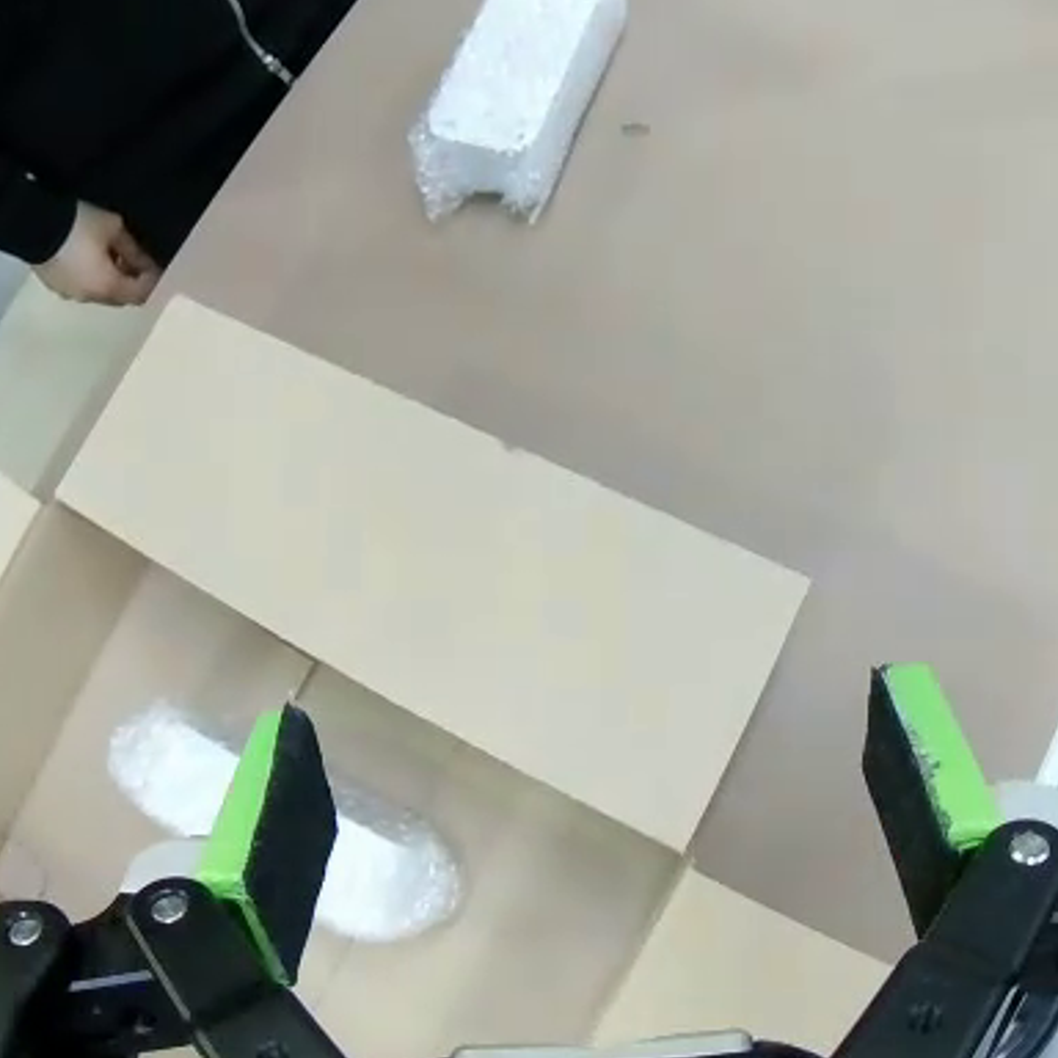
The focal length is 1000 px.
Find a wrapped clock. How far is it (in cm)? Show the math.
Position in the image: (519, 92)
Edge pixels: (450, 67), (580, 126)
Size in pixels = sqrt((580 - 450)**2 + (126 - 67)**2) = 143 px
True size ~ 8.7 cm
Depth = focal length * true size / size in pixels = 1000 * 8.7 / 143 = 60.8 cm
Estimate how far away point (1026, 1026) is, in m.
0.482
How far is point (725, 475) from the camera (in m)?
0.519
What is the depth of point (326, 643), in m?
0.411
